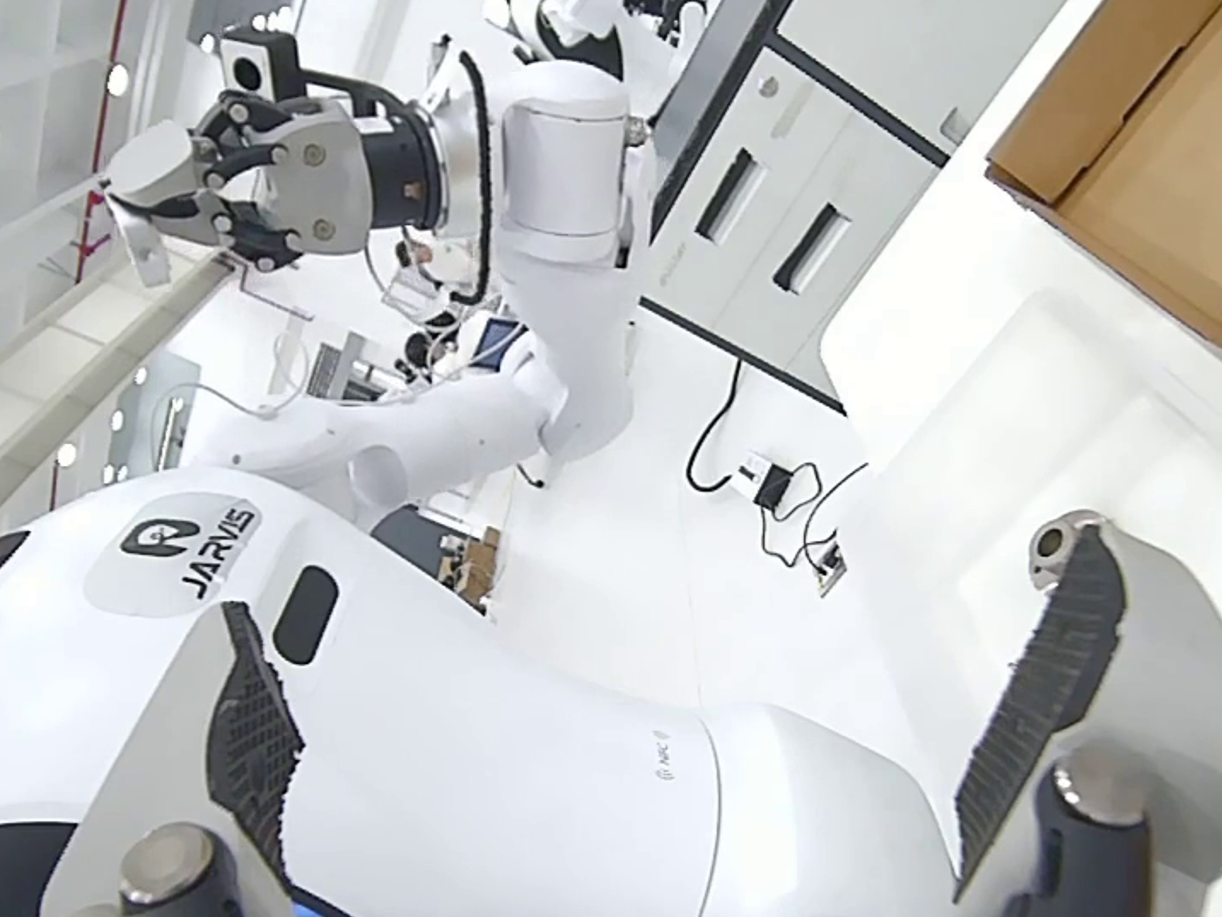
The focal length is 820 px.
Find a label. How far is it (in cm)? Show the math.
Location: (168, 564)
Edges: (120, 612), (229, 499)
Size in the image = sqrt((229 - 120)^2 + (612 - 499)^2) = 157 px
True size: about 8.1 cm
Depth = focal length * true size / size in the image = 820 * 8.1 / 157 = 42.3 cm
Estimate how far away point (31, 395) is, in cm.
493.8
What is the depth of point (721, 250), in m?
1.065
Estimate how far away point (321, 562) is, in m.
0.452
